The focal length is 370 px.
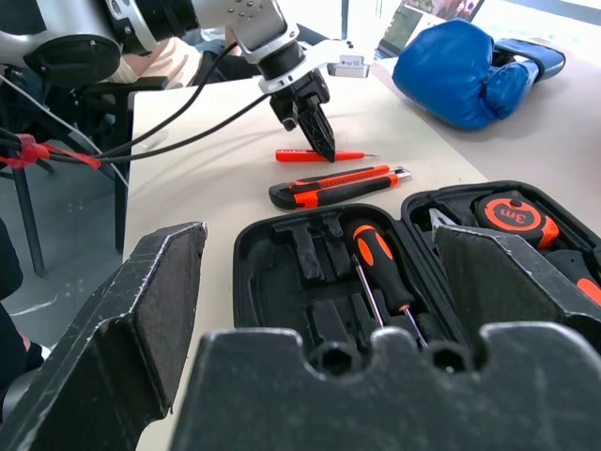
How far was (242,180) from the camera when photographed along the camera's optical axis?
1.380 ft

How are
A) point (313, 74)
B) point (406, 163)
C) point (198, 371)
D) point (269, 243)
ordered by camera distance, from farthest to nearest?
point (406, 163)
point (313, 74)
point (269, 243)
point (198, 371)

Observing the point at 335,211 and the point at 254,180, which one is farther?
the point at 254,180

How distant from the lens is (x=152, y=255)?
7.0 cm

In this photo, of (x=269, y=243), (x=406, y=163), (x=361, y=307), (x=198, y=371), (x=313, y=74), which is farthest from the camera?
(x=406, y=163)

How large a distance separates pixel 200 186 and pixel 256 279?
16.2cm

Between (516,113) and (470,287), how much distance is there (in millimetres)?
543

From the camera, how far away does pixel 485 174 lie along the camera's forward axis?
1.376 feet

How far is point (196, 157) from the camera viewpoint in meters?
0.46

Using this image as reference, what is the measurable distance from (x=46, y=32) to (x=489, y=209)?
0.38 m

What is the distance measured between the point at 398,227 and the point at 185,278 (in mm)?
263

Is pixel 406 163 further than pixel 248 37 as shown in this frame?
Yes

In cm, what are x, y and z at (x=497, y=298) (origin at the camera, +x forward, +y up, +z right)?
(7.3, -1.5, 4.0)

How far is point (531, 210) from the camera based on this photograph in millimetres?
330

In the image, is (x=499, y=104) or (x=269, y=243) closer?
(x=269, y=243)

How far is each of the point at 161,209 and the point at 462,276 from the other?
1.149 feet

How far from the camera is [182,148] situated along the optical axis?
18.48 inches

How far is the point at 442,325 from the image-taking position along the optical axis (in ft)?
0.85

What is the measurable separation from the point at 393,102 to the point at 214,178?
0.30 m

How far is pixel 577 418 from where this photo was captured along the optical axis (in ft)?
0.14

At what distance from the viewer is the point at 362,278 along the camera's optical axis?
29.3cm

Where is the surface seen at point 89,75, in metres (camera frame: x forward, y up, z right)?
(0.301, 0.121, -0.168)

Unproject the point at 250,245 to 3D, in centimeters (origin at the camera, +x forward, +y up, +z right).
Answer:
(31.6, -1.8, -3.9)
